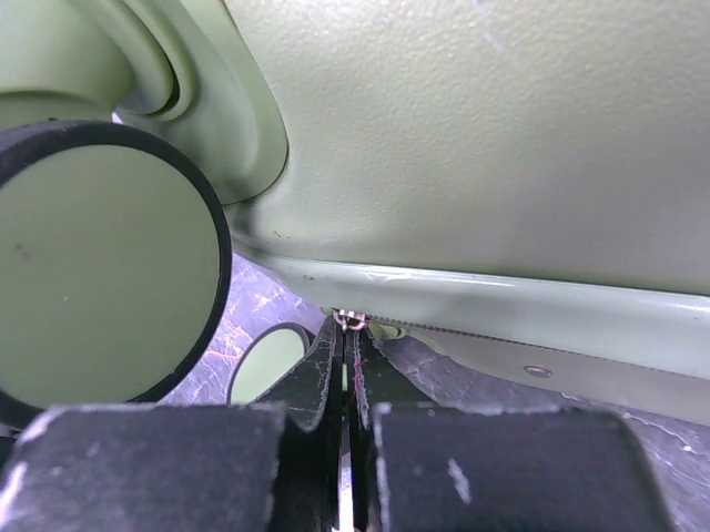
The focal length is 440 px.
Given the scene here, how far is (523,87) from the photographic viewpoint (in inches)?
2.43

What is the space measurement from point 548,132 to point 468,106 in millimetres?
13

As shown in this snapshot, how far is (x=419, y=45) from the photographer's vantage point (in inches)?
2.51

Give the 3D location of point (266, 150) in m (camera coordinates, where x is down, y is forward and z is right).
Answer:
(-0.025, 0.093, -0.019)

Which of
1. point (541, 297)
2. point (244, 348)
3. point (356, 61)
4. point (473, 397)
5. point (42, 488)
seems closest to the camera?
point (42, 488)

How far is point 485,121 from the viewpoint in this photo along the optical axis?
2.67 inches

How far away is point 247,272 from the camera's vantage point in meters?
0.308

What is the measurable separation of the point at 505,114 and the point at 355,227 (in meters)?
0.043

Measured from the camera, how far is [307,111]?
3.20 inches

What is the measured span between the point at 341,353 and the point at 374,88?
0.209 ft

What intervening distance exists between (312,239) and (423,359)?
0.142 meters

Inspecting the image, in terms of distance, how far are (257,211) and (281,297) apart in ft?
0.591

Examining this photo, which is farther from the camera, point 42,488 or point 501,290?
point 501,290

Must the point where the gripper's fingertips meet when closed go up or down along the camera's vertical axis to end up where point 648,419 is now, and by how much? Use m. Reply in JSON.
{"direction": "down", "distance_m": 0.044}

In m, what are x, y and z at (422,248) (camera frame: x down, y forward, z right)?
(-0.004, 0.097, 0.015)

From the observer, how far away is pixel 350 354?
0.354 ft

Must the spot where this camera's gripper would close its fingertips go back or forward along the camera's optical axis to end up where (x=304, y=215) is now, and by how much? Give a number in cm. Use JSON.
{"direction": "back", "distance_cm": 4.6}

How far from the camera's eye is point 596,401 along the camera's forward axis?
189 mm

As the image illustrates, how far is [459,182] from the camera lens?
7.8cm

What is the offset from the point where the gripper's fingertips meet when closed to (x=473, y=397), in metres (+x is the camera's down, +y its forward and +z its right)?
(0.043, 0.063, 0.061)

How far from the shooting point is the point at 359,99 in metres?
0.074

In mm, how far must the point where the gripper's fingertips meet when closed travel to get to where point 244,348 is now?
147

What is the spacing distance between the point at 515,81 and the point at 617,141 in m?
0.017

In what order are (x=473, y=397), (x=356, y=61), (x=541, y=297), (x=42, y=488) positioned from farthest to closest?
(x=473, y=397), (x=541, y=297), (x=356, y=61), (x=42, y=488)

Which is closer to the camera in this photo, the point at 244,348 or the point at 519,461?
the point at 519,461

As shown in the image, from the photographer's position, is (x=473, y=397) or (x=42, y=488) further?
(x=473, y=397)

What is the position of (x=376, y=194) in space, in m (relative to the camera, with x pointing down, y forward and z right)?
(-0.015, 0.089, 0.005)
